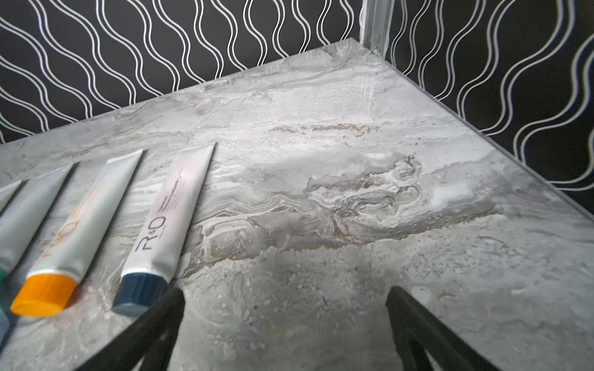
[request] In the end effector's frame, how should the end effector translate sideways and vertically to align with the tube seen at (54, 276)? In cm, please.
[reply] 18.4cm to the left, 4.5cm down
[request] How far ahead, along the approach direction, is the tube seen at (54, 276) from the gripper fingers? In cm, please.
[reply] roughly 4.9cm
